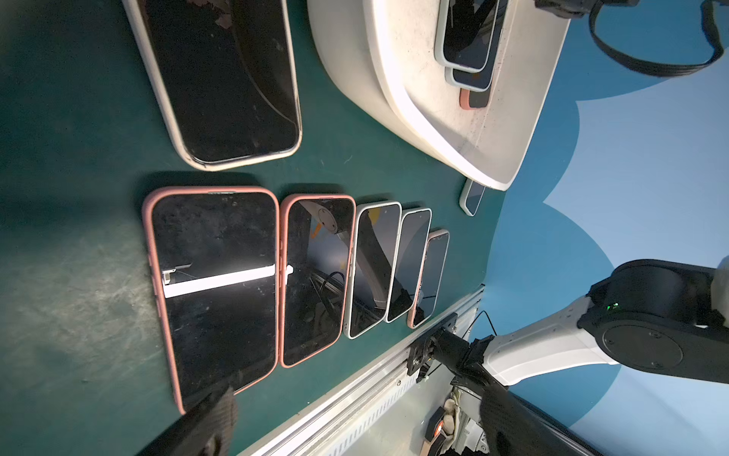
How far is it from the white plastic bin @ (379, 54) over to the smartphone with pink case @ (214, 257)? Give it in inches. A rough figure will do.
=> about 6 inches
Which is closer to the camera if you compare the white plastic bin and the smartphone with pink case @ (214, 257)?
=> the white plastic bin
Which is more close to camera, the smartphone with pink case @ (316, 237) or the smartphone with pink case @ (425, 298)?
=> the smartphone with pink case @ (316, 237)
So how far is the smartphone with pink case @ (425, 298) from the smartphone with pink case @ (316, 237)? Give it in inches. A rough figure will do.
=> about 11 inches
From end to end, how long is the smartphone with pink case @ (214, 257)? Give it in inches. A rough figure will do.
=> about 6 inches
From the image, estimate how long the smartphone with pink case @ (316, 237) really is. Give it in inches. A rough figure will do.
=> about 6 inches
